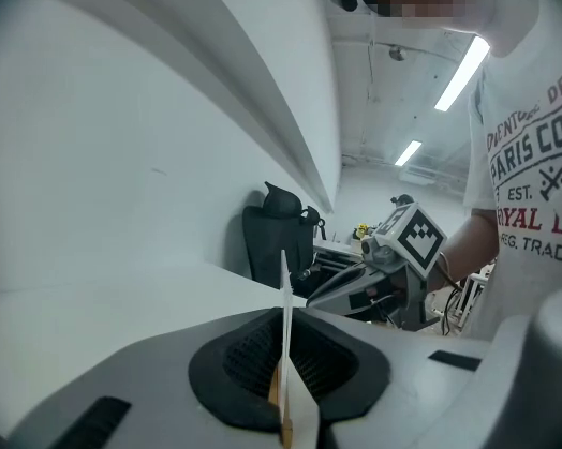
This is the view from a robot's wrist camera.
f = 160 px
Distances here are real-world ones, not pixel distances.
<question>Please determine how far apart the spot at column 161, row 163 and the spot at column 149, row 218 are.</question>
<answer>14.7 cm</answer>
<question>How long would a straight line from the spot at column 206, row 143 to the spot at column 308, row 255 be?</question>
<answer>122.4 cm</answer>
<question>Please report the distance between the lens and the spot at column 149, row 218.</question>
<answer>35.7 cm</answer>
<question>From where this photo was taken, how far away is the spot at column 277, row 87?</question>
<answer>50.2 cm</answer>
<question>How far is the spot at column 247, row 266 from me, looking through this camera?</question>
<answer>87.5 cm</answer>
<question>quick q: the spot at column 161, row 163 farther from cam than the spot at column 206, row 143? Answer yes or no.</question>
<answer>no</answer>
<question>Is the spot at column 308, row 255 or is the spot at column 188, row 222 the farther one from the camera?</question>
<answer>the spot at column 308, row 255</answer>
